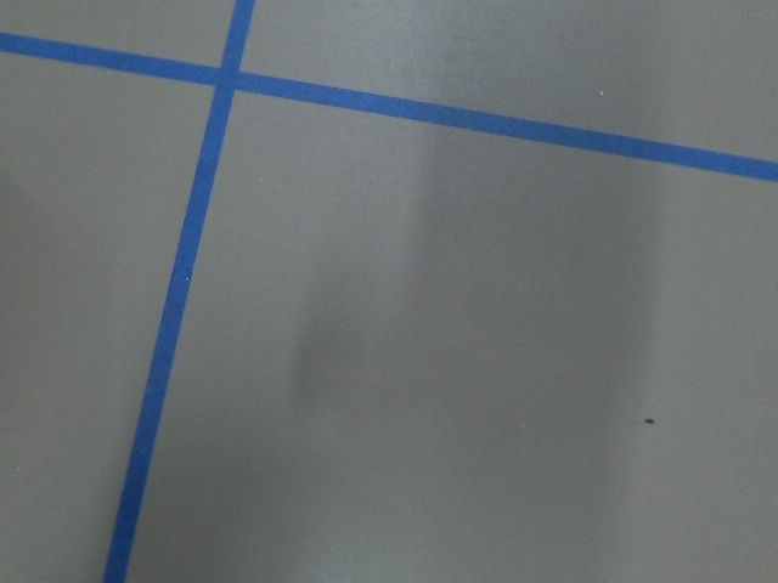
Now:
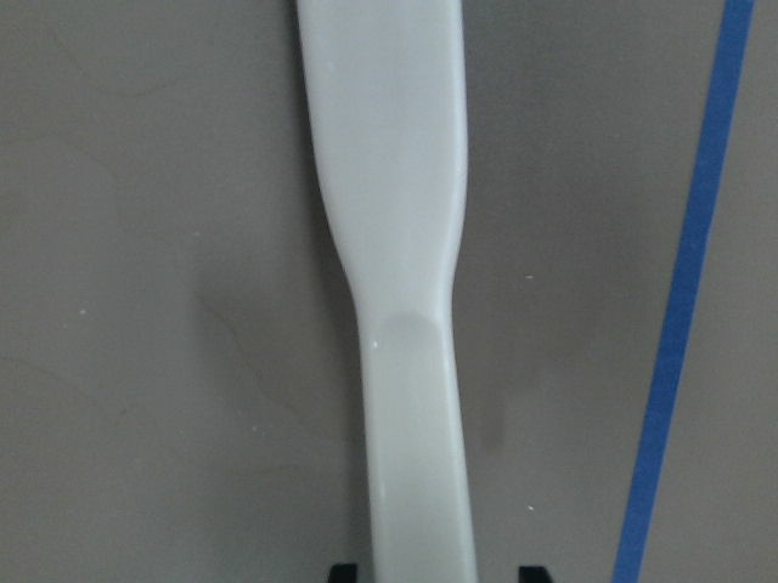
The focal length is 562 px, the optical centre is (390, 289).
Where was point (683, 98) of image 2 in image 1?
[141, 345]
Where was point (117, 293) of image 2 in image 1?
out of view
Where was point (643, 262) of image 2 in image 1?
[107, 464]
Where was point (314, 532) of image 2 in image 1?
out of view
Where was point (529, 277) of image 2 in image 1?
[21, 470]
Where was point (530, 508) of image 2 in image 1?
out of view
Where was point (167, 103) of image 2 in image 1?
out of view
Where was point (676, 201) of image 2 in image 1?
[133, 418]
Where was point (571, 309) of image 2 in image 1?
[51, 497]
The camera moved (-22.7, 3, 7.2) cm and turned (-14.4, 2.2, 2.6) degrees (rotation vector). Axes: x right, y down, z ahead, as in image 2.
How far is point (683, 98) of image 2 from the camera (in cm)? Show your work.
Same point in image 1: (141, 345)
Lens distortion: small
Corrected for the turn = (141, 345) rotated by (14.4, -2.2, -2.6) degrees = (113, 215)
Disparity in x = 113 - 683 = -570 px
Pixels from centre = 113 - 390 = -277 px
Depth = (focal length * move right - pixels from centre * move ahead) / disparity = (562 * (-22.7) - (-277) * 7.2) / (-570) = (-12757.4 - (-1994.4)) / (-570) = -10763 / (-570) = 18.9 cm
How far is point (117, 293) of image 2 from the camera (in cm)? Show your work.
Same point in image 1: out of view, so can't triangulate
Depth by eye ~ 19.2 cm
